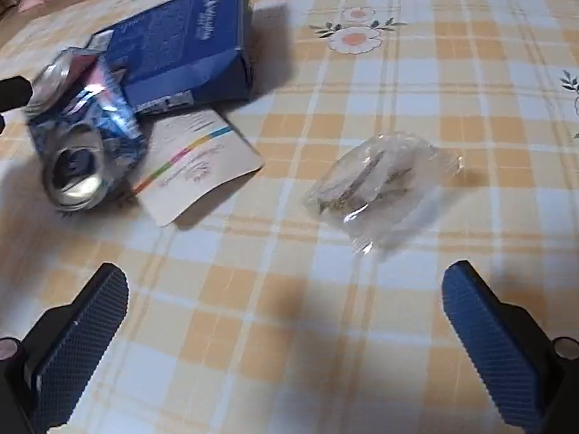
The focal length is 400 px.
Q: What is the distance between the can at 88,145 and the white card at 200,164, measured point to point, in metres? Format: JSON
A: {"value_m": 0.068}
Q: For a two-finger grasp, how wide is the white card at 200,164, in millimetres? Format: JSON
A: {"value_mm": 70}
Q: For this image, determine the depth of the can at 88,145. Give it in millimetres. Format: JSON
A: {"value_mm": 208}
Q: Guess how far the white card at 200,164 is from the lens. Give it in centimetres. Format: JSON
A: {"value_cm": 21.3}
